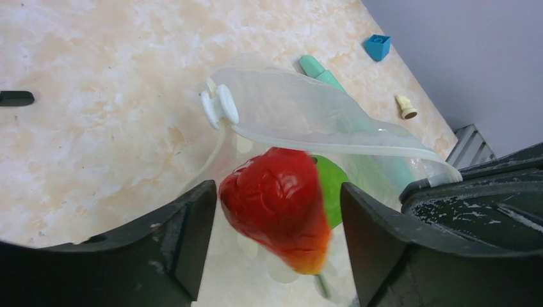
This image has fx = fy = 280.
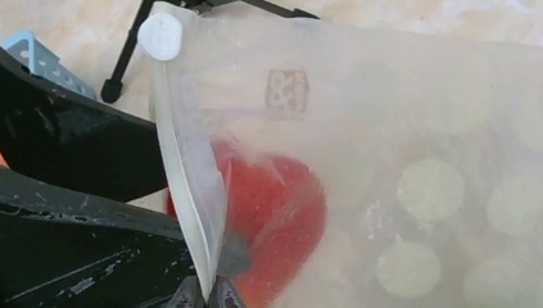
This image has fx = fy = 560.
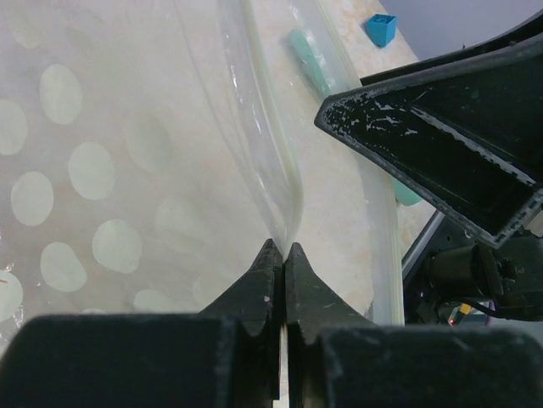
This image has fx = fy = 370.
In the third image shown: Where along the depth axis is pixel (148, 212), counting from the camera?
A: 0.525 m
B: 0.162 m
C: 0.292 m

C

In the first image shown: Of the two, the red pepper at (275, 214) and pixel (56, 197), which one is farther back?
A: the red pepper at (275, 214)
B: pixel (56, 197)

B

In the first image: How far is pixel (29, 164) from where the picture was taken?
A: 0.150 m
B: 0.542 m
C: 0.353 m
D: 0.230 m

D

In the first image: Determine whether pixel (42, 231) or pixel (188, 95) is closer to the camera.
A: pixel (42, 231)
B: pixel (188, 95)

A

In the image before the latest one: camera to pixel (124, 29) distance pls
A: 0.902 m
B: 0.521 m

B

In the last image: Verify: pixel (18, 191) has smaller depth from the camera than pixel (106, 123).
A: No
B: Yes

B

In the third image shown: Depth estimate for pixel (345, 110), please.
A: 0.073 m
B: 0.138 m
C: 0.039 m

B

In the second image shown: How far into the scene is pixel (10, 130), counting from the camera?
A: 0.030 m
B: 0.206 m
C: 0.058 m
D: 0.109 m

B

